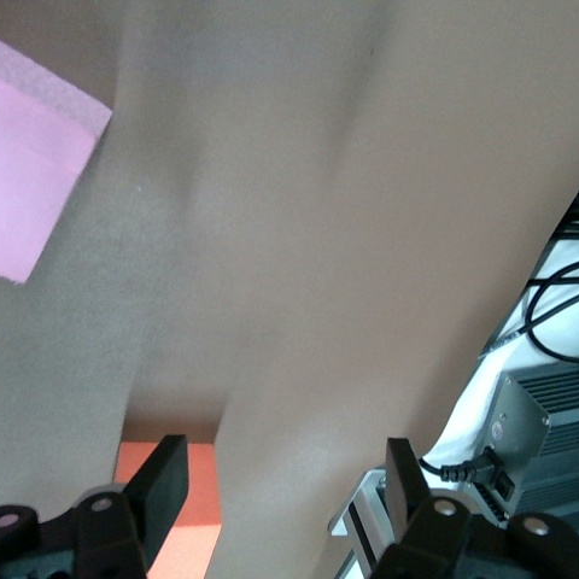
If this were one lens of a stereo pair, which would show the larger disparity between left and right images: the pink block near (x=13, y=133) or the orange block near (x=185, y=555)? the pink block
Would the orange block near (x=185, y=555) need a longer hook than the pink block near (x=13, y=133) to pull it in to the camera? yes
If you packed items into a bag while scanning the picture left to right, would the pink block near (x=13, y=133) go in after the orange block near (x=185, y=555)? no
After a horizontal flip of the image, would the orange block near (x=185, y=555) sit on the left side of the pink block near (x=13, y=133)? yes
